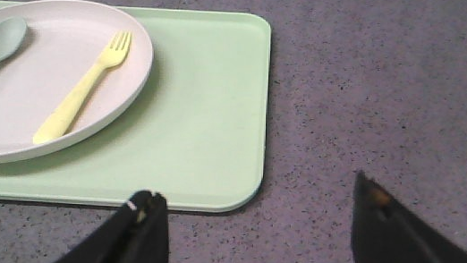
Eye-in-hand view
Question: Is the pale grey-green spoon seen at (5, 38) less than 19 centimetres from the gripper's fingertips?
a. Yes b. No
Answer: b

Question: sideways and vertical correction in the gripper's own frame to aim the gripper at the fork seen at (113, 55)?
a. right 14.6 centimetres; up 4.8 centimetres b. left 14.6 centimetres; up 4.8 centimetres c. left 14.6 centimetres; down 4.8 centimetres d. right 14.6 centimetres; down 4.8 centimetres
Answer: c

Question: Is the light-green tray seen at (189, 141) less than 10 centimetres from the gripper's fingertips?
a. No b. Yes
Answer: a

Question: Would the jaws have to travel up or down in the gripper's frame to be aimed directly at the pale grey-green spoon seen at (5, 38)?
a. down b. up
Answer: a

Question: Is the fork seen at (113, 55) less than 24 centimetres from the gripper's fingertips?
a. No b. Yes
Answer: a

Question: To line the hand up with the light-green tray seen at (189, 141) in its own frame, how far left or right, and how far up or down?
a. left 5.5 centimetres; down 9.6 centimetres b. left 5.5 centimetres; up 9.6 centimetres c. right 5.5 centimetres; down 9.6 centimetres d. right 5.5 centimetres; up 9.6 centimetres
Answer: a

